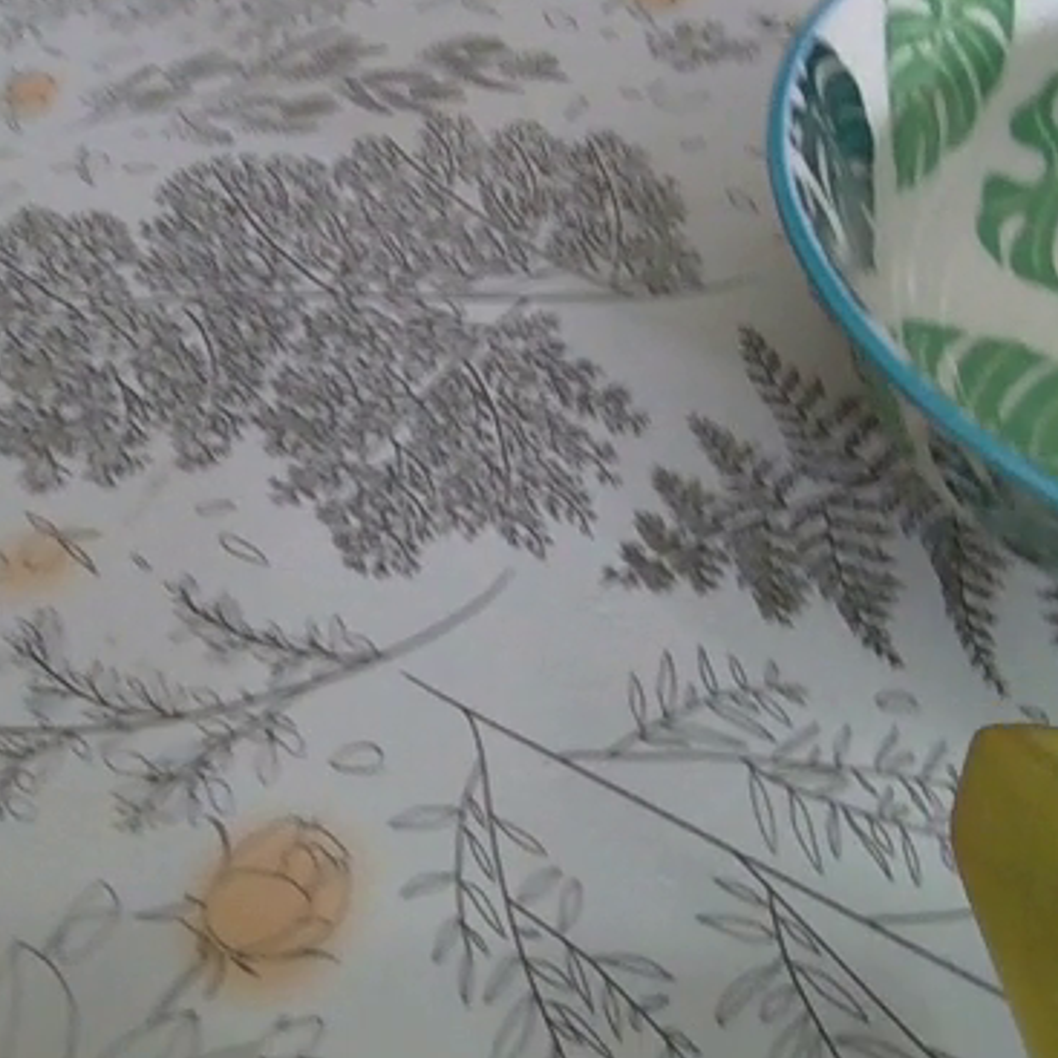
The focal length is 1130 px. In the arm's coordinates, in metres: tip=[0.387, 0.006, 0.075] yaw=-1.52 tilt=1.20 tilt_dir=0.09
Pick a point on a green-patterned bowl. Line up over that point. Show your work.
Green-patterned bowl: at (1027, 122)
Spot straight below the gripper: (445, 980)
Gap right in the picture ≈ 0.100 m
Gap up in the picture ≈ 0.108 m
Picture right, in the arm's axes = (cos(yaw), sin(yaw)) = (cos(-1.52), sin(-1.52)) = (0.051, -0.999)
Picture up, in the arm's axes = (-sin(yaw), cos(yaw)) = (0.999, 0.051)
Move = gap right × picture right + gap up × picture up = 0.100 × (0.051, -0.999) + 0.108 × (0.999, 0.051) = (0.113, -0.094) m
Goal = tip + move = (0.387, 0.006) + (0.113, -0.094) = (0.500, -0.088) m
Distance to move = √(0.113² + (-0.094)²) = 0.147 m
Already lined up (within 0.02 m)? 0.147 ≥ 0.02, so no
